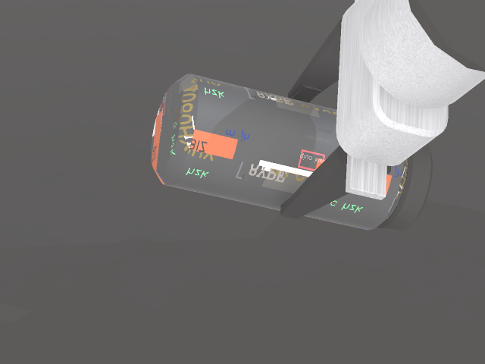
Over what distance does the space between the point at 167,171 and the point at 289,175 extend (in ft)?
0.213

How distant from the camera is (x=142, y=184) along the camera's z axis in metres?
1.086

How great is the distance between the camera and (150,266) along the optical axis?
985mm

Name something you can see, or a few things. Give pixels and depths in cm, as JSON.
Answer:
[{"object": "jar", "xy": [270, 153], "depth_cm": 87.4}]

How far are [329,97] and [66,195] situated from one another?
0.237m

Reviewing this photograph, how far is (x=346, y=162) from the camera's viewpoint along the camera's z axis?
0.812 metres

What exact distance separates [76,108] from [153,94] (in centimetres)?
5.9

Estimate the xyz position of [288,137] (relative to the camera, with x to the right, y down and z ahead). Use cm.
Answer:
(2.4, -2.4, 87.8)

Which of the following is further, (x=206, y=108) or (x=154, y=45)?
(x=154, y=45)

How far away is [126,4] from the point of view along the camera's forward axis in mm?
1400

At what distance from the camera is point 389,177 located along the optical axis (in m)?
0.897

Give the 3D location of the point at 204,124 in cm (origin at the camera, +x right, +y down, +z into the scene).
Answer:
(-2.0, -3.0, 86.2)

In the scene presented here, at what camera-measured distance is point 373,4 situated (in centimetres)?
77.0

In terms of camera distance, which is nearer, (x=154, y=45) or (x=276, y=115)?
(x=276, y=115)

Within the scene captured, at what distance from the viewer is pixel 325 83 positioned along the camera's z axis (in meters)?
0.897

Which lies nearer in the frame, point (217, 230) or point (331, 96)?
point (217, 230)

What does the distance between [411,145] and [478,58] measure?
13.8 centimetres

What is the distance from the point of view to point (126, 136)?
3.790 feet
